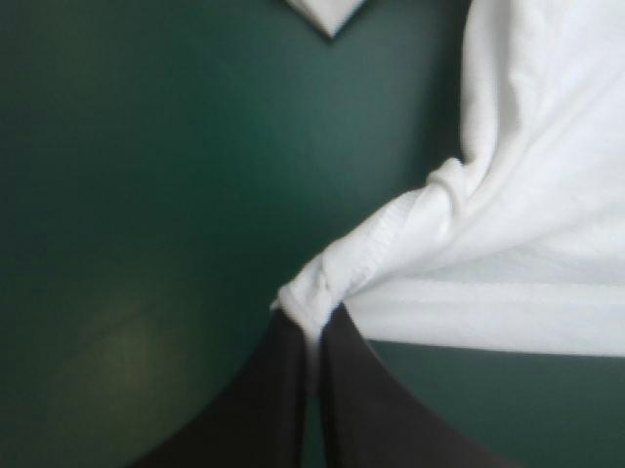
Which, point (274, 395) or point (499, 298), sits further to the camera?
point (499, 298)

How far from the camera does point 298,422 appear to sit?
0.271 ft

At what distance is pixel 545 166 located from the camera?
0.175m

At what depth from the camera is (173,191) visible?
0.216 metres

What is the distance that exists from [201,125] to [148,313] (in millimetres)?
87

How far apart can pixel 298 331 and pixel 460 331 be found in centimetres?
11.7

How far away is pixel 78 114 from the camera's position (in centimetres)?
22.1

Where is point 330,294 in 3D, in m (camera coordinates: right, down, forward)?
(0.005, 0.020, 0.113)

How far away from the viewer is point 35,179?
8.66 inches

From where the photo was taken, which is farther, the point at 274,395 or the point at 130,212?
the point at 130,212

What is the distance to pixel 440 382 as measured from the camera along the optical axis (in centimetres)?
20.6

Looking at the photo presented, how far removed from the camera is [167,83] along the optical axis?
219 millimetres

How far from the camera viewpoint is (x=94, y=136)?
220 mm

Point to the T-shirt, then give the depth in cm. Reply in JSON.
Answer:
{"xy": [508, 263], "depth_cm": 18.5}

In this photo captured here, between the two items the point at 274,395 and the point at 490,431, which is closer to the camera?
the point at 274,395

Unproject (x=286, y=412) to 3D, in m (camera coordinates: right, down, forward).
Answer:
(-0.003, 0.030, 0.072)

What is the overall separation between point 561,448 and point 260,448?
0.193 meters

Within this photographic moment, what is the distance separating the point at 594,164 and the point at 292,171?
0.384 feet
